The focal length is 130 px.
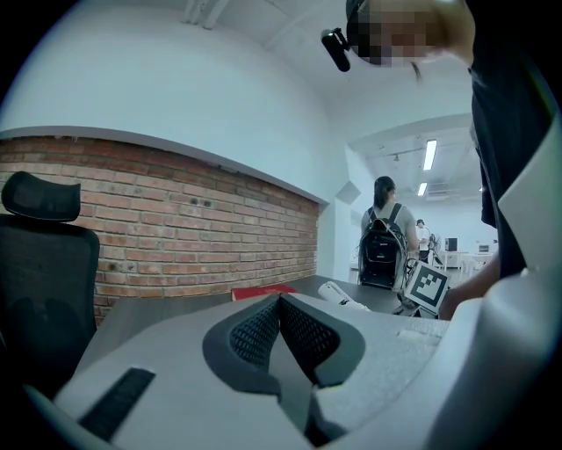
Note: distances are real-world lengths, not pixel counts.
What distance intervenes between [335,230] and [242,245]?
0.884m

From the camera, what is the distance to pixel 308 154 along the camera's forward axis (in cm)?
107.2

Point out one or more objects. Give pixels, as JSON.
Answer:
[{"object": "backpack", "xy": [385, 250]}]

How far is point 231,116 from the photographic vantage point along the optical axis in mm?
615

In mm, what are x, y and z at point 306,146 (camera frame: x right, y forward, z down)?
(239, 1060, -713)

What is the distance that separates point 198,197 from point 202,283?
1.553 ft

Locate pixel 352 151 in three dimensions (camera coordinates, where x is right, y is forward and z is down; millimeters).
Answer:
(865, 1340, -893)

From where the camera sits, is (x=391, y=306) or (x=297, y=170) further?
(x=297, y=170)

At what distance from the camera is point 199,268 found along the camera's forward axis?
2.078 ft

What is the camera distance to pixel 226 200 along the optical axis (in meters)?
0.748

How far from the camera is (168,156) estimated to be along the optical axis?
0.526m

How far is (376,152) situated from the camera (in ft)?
7.745

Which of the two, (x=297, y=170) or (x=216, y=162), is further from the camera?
(x=297, y=170)

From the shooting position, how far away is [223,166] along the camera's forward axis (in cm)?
71.8

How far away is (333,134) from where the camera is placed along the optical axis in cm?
137.4

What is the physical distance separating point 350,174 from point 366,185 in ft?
5.816

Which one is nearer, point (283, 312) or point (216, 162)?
point (283, 312)

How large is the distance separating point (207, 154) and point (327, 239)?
47.60 inches
